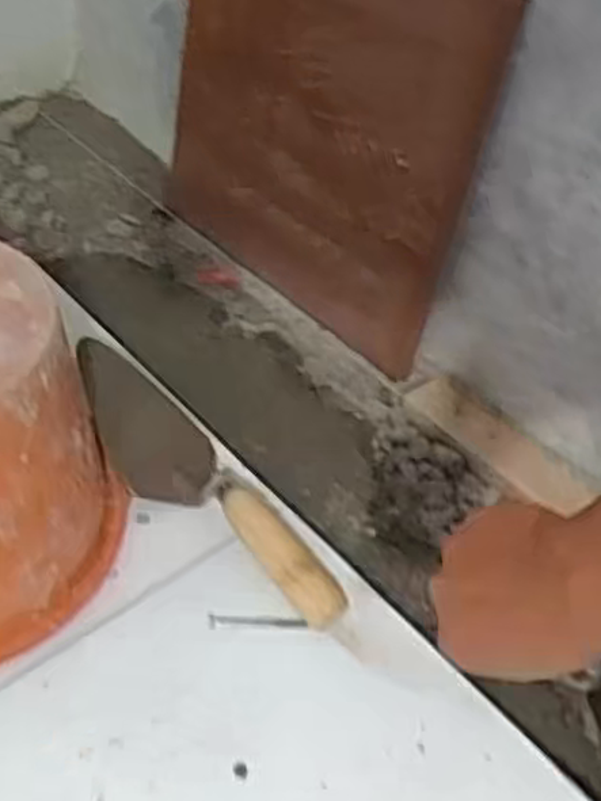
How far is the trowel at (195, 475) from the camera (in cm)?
75.6
